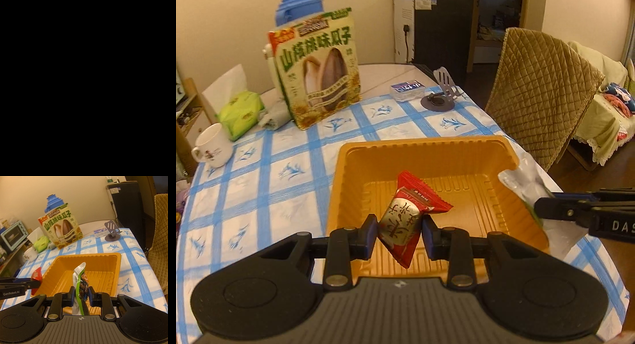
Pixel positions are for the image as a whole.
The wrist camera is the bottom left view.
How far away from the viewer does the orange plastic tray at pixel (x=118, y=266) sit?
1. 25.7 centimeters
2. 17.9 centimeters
1. 25.7 centimeters
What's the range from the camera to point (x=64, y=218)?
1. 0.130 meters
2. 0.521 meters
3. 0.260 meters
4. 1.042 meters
2. 0.521 meters
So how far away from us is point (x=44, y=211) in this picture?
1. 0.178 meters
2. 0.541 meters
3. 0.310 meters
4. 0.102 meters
2. 0.541 meters
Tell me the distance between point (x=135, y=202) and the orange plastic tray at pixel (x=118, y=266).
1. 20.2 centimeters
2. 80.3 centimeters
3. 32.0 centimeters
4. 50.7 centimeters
2. 80.3 centimeters
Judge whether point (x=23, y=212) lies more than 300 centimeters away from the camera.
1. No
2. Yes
1. No
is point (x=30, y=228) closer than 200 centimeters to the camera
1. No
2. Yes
2. Yes
